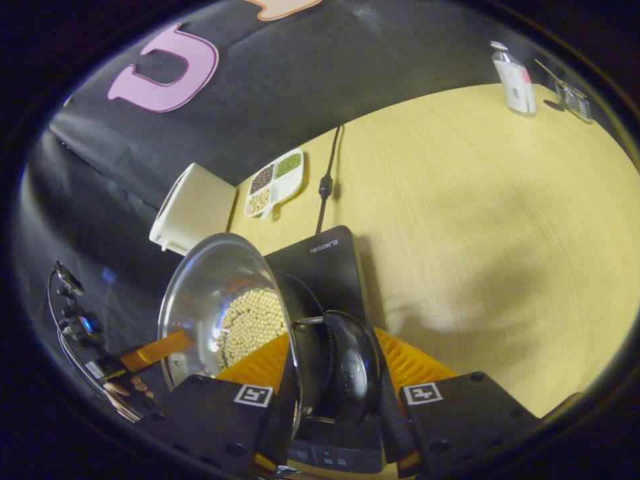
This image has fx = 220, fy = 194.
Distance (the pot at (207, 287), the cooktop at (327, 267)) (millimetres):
183
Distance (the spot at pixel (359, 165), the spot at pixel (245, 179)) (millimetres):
350
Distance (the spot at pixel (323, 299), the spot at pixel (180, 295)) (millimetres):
219
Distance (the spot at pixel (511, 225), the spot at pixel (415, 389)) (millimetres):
209
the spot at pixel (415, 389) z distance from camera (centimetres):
5.7
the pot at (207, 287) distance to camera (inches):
10.5
